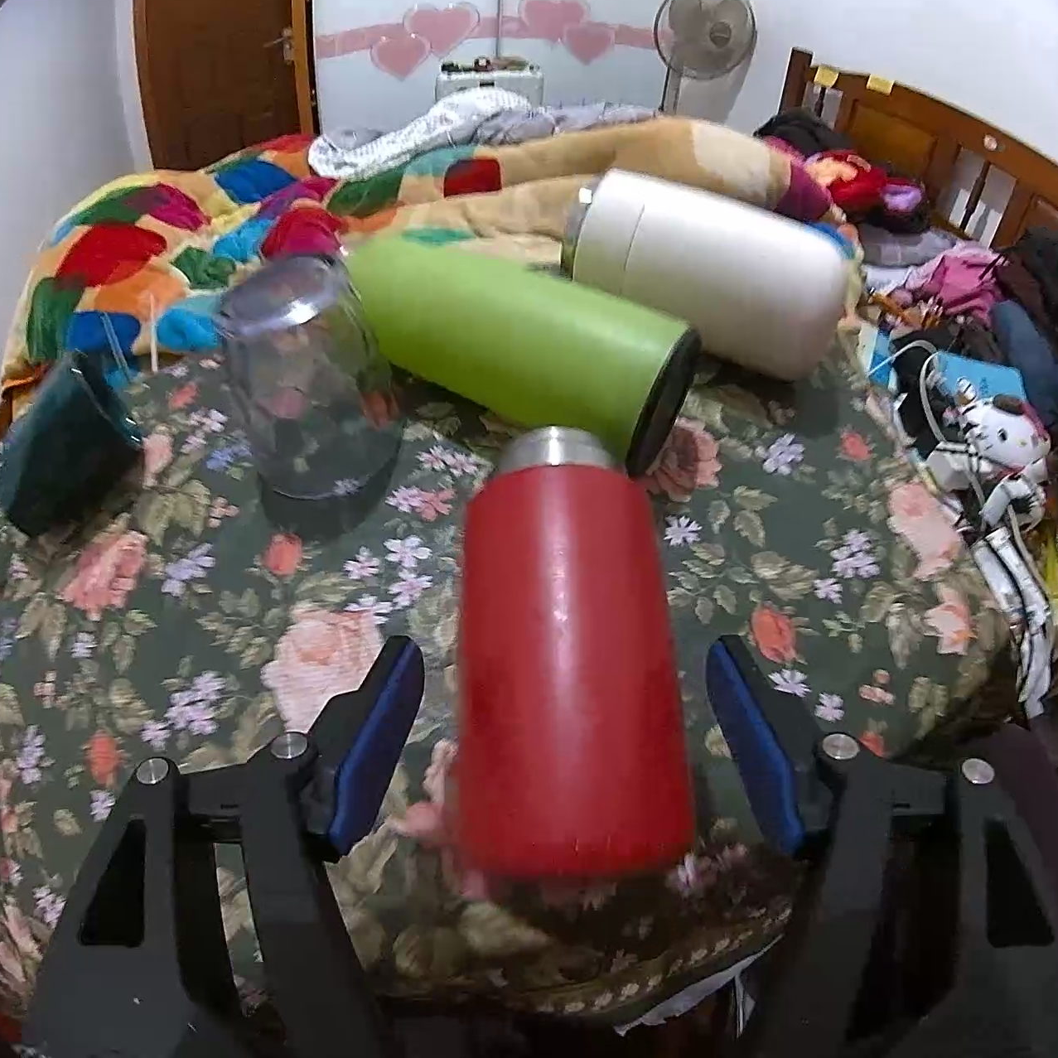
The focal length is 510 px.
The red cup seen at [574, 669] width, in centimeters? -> Something like 5.3 centimeters.
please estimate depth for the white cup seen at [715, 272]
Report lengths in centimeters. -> Somewhere near 21.3 centimeters.
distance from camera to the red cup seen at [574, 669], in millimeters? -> That's 107 millimeters.
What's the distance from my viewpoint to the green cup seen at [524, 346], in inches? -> 7.3 inches, roughly.
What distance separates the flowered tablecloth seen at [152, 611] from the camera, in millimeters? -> 162 millimeters from the camera.
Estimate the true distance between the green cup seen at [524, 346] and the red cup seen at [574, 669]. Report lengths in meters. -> It comes to 0.126 meters.
